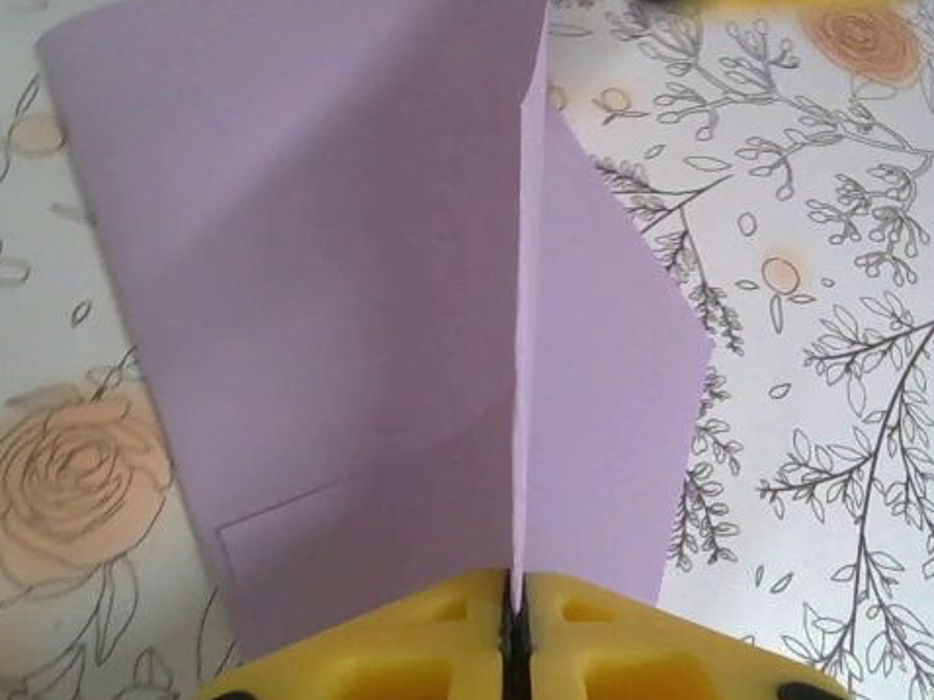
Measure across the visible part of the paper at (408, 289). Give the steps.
Physical span: about 9.6 cm
Edge pixels: (153, 388), (618, 209)
Span in the image = sqrt((618 - 153)^2 + (388 - 209)^2) = 498 px
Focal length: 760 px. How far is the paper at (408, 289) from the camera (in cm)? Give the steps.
Distance from the camera = focal length * physical span / span in the image = 760 * 9.6 / 498 = 14.7 cm
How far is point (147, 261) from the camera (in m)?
0.130
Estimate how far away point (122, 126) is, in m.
0.140
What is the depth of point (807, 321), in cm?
16.1
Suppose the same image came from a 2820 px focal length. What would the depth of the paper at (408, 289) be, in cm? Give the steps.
Distance from the camera = focal length * physical span / span in the image = 2820 * 9.6 / 498 = 54.4 cm
